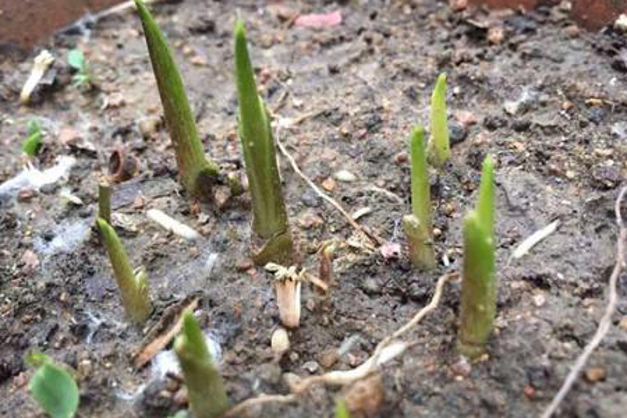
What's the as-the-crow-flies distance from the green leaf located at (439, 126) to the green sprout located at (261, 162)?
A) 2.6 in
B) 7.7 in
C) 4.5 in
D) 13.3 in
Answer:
A)
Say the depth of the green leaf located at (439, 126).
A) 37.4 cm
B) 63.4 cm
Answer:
A)
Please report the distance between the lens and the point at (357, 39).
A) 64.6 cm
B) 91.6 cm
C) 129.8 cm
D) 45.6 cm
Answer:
D)
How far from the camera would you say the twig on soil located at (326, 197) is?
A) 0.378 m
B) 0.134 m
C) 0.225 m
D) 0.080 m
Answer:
A)
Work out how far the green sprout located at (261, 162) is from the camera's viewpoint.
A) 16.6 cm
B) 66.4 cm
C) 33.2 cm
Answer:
C)
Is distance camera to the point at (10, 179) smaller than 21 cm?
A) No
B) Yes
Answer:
A)
